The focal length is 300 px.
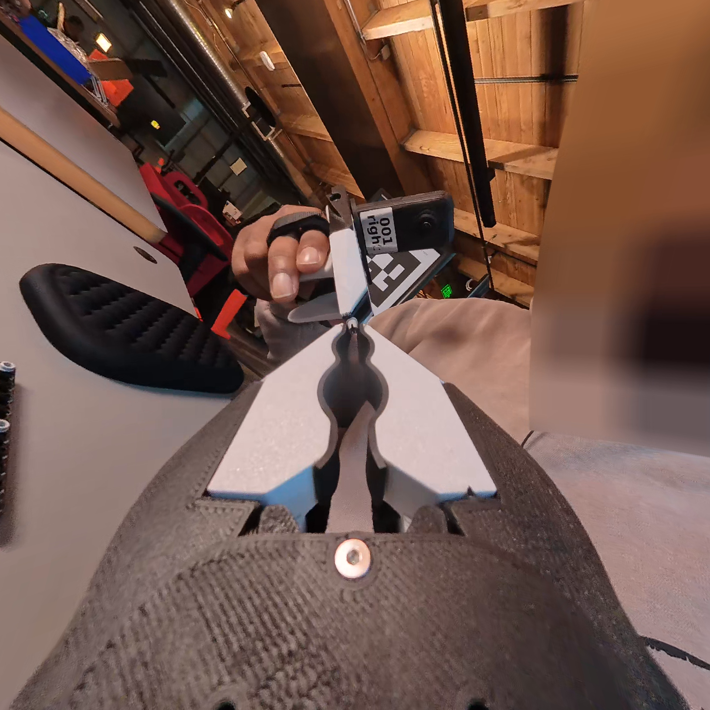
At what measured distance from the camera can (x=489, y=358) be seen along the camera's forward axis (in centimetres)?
30.2

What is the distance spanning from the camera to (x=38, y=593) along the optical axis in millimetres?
102

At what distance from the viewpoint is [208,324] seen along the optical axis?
1.105 m

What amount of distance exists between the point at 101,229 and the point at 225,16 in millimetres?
6898

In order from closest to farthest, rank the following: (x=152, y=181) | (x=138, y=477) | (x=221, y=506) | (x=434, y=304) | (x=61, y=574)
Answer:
1. (x=221, y=506)
2. (x=61, y=574)
3. (x=138, y=477)
4. (x=434, y=304)
5. (x=152, y=181)

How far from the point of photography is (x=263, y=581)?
4.7 cm

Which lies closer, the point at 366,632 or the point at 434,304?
the point at 366,632

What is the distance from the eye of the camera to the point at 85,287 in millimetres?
232

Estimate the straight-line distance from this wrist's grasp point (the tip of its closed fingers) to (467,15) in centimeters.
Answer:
359.2

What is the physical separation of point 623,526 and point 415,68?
4489mm

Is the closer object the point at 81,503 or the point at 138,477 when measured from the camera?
the point at 81,503

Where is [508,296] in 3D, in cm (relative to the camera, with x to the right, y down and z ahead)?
(250.0, -96.2, 485.9)

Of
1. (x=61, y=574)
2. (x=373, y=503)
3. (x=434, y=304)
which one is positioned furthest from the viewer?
(x=434, y=304)

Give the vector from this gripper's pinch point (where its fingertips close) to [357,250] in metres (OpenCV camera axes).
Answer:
(0.001, -0.046, 0.021)

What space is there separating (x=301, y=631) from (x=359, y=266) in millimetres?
154

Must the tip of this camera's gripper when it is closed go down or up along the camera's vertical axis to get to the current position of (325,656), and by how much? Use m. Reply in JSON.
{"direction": "down", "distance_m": 0.055}

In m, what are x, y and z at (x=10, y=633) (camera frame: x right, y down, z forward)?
(-0.106, 0.086, 0.092)

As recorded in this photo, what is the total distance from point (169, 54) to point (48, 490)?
7071mm

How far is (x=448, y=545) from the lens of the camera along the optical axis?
5.2cm

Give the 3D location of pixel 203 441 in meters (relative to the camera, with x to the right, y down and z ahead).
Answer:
(-0.038, 0.022, 0.075)

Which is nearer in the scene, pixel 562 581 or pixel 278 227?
pixel 562 581

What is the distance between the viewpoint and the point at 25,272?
0.224 metres

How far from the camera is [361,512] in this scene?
0.762 ft

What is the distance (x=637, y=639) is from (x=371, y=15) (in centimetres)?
472.7

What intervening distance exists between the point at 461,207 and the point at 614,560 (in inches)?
197.28

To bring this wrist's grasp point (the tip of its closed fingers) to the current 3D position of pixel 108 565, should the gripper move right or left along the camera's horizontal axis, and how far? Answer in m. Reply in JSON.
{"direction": "left", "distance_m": 0.043}

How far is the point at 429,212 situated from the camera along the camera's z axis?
0.250m
